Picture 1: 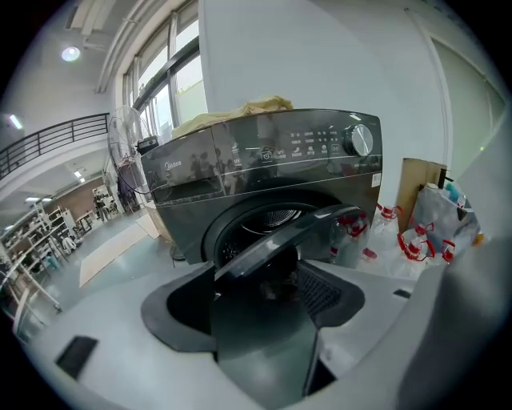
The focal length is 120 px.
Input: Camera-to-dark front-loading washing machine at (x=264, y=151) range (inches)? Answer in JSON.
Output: {"value_in": 8.0}
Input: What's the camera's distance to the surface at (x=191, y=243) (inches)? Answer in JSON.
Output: {"value_in": 11.7}
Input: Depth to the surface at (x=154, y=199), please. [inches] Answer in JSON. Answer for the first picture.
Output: {"value_in": 9.8}
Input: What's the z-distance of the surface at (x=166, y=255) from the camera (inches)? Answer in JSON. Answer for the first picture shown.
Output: {"value_in": 43.0}
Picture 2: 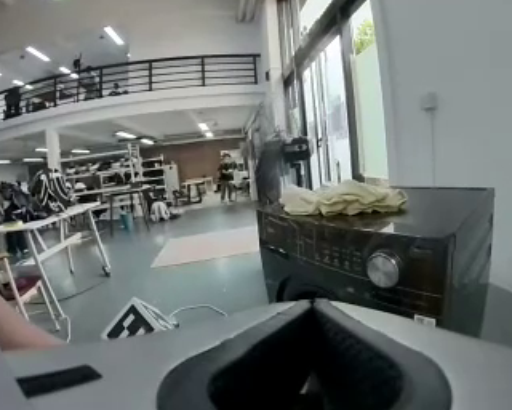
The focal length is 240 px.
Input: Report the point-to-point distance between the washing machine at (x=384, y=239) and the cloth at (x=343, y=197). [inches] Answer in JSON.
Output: {"value_in": 6.7}
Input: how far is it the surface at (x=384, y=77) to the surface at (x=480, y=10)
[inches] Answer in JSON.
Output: {"value_in": 27.9}
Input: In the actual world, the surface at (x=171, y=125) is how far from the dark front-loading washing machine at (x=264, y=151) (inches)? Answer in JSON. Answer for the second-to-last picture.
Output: {"value_in": 90.2}
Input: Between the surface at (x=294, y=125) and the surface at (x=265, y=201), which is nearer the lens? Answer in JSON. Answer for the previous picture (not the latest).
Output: {"value": "surface at (x=294, y=125)"}
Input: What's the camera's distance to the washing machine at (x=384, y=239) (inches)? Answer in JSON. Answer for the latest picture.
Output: {"value_in": 14.7}
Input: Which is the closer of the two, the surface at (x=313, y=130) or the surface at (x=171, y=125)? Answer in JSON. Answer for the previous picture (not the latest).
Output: {"value": "surface at (x=313, y=130)"}
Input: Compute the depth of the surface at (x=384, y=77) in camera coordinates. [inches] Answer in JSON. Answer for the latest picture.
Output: {"value_in": 47.7}
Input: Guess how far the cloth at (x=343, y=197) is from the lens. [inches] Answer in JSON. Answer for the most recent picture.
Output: {"value_in": 20.7}
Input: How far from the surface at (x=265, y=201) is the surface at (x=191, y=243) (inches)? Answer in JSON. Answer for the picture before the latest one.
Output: {"value_in": 9.2}
